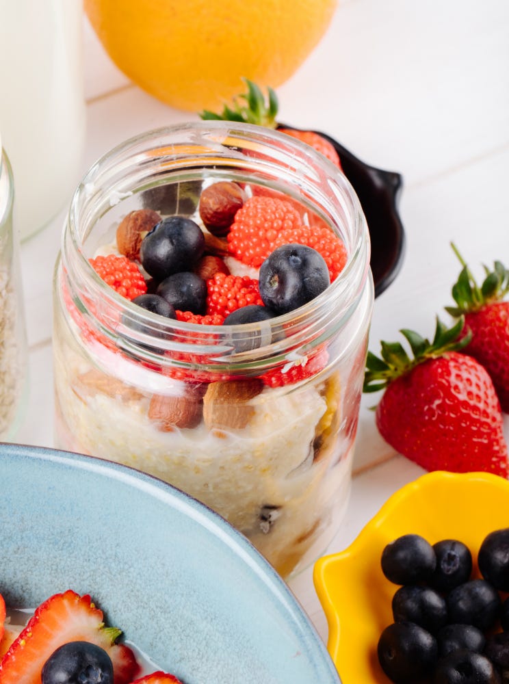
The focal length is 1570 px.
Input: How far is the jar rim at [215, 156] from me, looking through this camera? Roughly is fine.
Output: 41 cm.
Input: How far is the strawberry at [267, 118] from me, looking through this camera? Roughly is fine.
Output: 48 cm.
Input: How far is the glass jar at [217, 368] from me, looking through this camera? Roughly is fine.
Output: 36 cm.
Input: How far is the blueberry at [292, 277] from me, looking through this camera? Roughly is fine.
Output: 36 cm.
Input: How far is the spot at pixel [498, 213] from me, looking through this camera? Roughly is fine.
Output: 51 cm.
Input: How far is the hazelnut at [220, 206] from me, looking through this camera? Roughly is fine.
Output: 40 cm.
